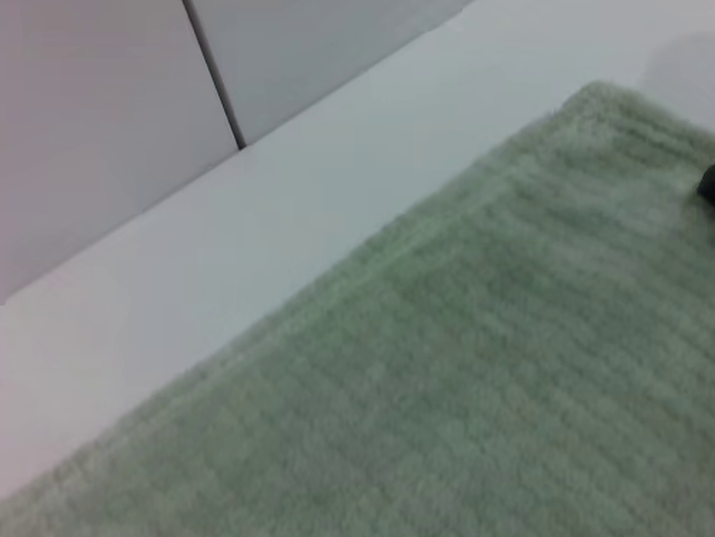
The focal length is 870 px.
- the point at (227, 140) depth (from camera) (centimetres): 43.1
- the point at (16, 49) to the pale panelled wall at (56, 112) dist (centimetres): 3.2
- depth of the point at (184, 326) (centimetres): 36.3
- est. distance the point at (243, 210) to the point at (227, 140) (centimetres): 4.5
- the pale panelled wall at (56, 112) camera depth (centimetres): 36.5
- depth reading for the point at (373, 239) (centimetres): 37.4
